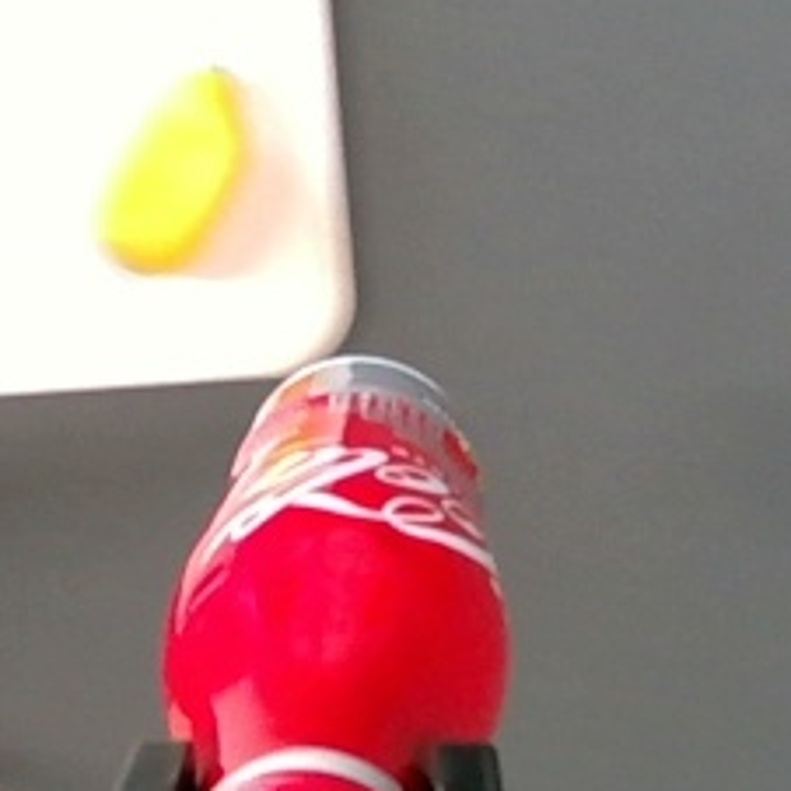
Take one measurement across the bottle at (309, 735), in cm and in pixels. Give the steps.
True size ≈ 3.9 cm
Opposite edges: (176, 735), (491, 735)
Size in the image = 491 - 176 = 315 px
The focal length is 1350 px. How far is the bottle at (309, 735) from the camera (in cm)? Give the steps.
Depth = focal length · true size / size in the image = 1350 · 3.9 / 315 = 16.7 cm
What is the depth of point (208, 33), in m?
0.540
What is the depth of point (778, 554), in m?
0.577
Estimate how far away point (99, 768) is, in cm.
60.3
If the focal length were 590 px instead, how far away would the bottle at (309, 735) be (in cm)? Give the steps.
Depth = focal length · true size / size in the image = 590 · 3.9 / 315 = 7.3 cm
